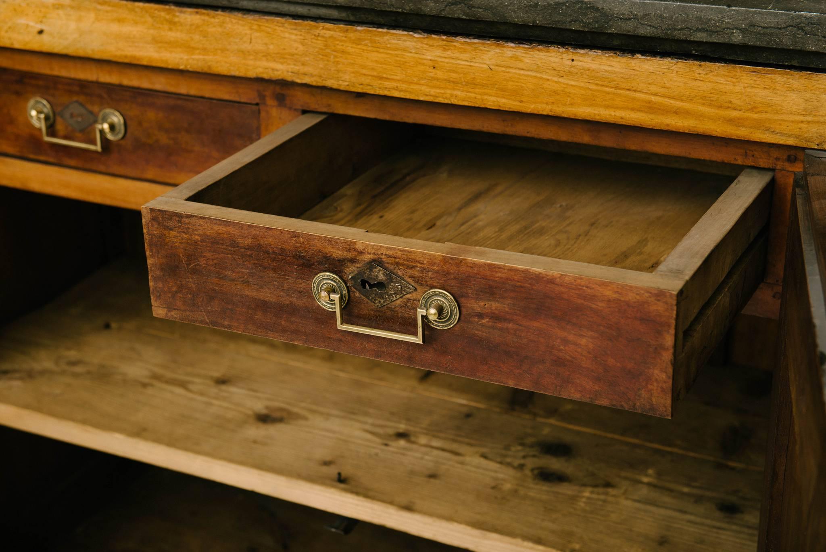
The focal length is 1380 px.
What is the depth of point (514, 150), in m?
1.440
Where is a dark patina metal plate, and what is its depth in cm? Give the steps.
Location: (379, 285)
Endpoints: (349, 276), (414, 290)
Span in pixels = √((414 - 349)² + (290 - 276)²) = 66 px
Physical span ≈ 5.0 cm
Distance from the camera = focal length · physical span / span in pixels = 1380 · 5.0 / 66 = 104.5 cm
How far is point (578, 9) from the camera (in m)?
1.135
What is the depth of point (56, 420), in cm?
145.7
